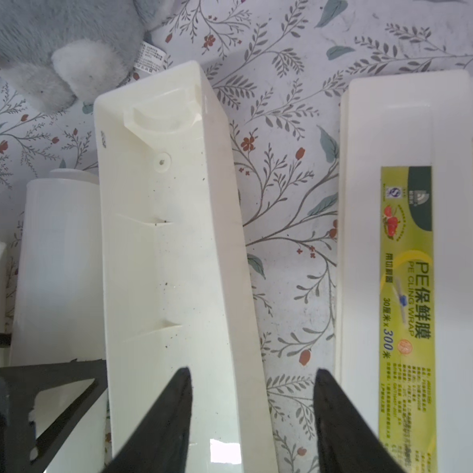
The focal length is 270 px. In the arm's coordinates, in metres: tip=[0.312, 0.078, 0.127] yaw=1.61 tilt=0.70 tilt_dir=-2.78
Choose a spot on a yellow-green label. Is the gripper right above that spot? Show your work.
Yellow-green label: at (407, 324)
Spot straight below the gripper: (292, 335)
Gap right in the image ~ 0.073 m
Gap up in the image ~ 0.014 m
Image right, in the arm's axes = (cos(yaw), sin(yaw)) = (cos(1.61), sin(1.61)) = (-0.039, 0.999)
Image up, in the arm's axes = (-sin(yaw), cos(yaw)) = (-0.999, -0.039)
Move = gap right * image right + gap up * image up = 0.073 * (-0.039, 0.999) + 0.014 * (-0.999, -0.039) = (-0.017, 0.072) m
Target = tip + move = (0.312, 0.078) + (-0.017, 0.072) = (0.295, 0.150) m
Length of the move = sqrt((-0.017)**2 + 0.072**2) = 0.074 m
Lined up (within 0.02 m)? 0.074 >= 0.02, so no
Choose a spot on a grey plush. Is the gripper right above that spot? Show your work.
Grey plush: at (60, 47)
Spot straight below the gripper: (292, 335)
Gap right in the image ~ -0.191 m
Gap up in the image ~ 0.225 m
Image right, in the arm's axes = (cos(yaw), sin(yaw)) = (cos(1.61), sin(1.61)) = (-0.039, 0.999)
Image up, in the arm's axes = (-sin(yaw), cos(yaw)) = (-0.999, -0.039)
Move = gap right * image right + gap up * image up = -0.191 * (-0.039, 0.999) + 0.225 * (-0.999, -0.039) = (-0.217, -0.200) m
Target = tip + move = (0.312, 0.078) + (-0.217, -0.200) = (0.095, -0.122) m
Length of the move = sqrt((-0.217)**2 + (-0.200)**2) = 0.295 m
Lined up (within 0.02 m)? 0.295 >= 0.02, so no
